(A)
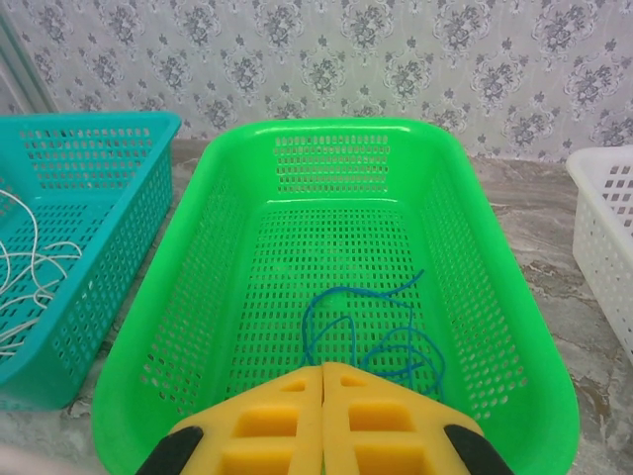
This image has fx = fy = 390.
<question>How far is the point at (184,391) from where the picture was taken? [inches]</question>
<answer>approximately 11.0 in</answer>
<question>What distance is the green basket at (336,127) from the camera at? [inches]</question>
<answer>approximately 17.1 in</answer>
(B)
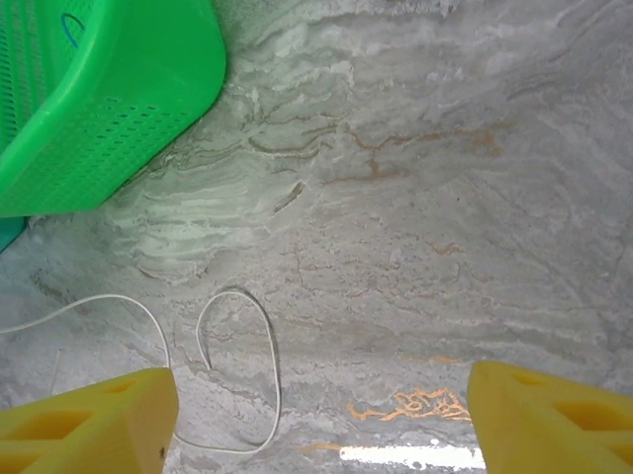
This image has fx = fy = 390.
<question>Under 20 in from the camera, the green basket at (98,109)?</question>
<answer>yes</answer>
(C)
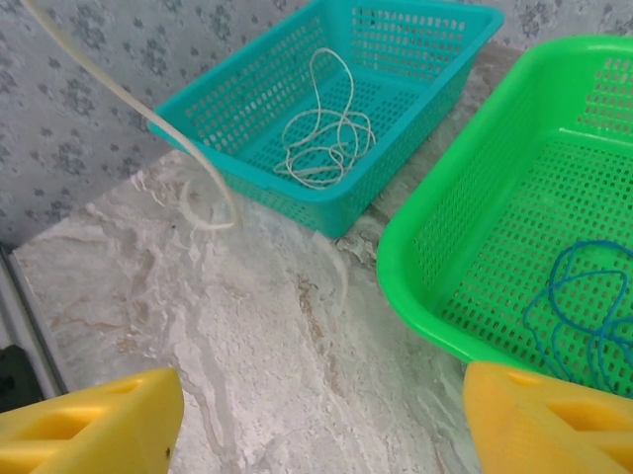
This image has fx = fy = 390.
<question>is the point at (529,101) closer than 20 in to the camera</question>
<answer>yes</answer>
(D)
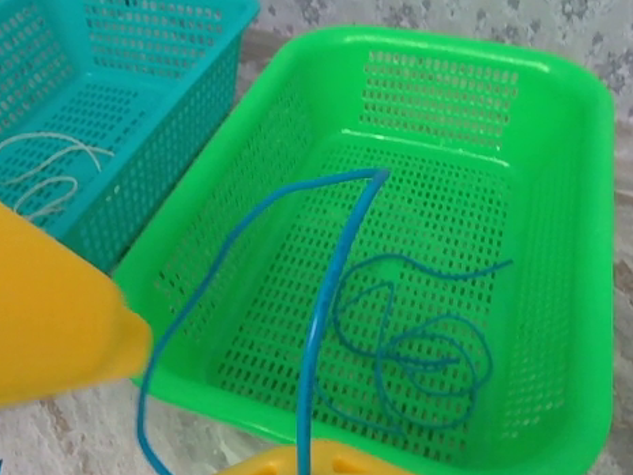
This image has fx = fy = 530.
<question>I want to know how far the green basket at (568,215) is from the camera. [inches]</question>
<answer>approximately 14.1 in</answer>
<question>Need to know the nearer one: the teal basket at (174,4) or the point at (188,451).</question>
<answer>the point at (188,451)</answer>
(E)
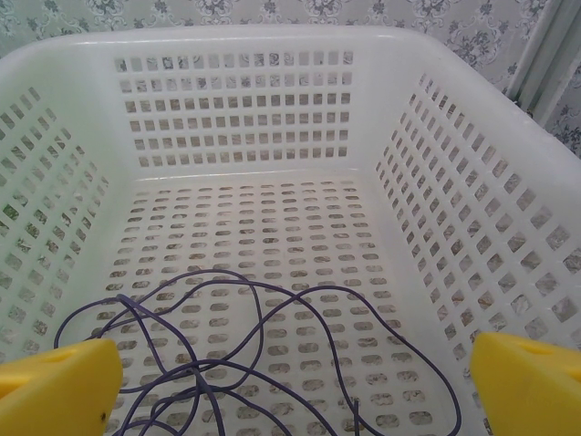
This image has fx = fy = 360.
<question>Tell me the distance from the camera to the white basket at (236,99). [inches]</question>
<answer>approximately 10.2 in</answer>
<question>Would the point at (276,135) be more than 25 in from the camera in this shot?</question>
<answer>no</answer>
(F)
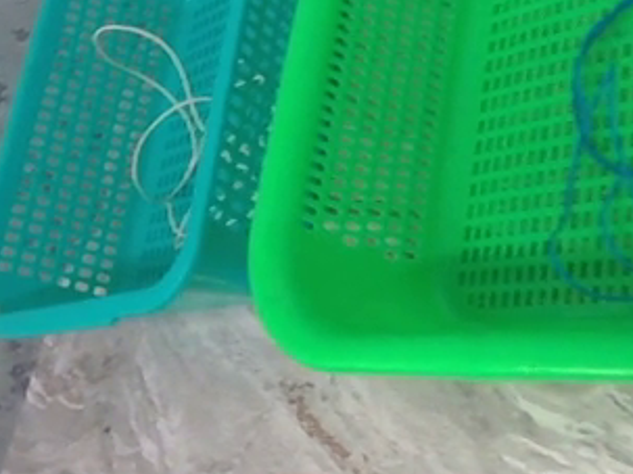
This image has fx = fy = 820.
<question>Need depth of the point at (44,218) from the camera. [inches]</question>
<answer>approximately 23.6 in</answer>
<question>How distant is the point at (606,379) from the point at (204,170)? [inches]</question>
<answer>approximately 9.1 in</answer>
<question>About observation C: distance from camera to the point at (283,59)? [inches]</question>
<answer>approximately 20.5 in</answer>
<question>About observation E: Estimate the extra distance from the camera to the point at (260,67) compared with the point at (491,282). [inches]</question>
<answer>approximately 3.6 in</answer>
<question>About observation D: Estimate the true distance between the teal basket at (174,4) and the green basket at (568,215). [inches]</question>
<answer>approximately 16.5 in</answer>
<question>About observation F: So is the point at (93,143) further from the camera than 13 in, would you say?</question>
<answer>yes</answer>
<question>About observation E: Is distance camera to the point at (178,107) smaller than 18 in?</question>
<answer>yes</answer>
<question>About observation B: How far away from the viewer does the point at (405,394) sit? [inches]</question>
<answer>approximately 6.7 in</answer>
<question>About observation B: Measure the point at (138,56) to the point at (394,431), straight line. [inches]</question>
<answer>approximately 8.2 in</answer>
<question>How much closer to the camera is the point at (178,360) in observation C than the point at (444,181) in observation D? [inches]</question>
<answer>5.3 in</answer>
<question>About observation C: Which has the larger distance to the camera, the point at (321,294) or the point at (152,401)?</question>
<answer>the point at (321,294)</answer>
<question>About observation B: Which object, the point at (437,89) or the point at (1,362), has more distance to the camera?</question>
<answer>the point at (1,362)</answer>
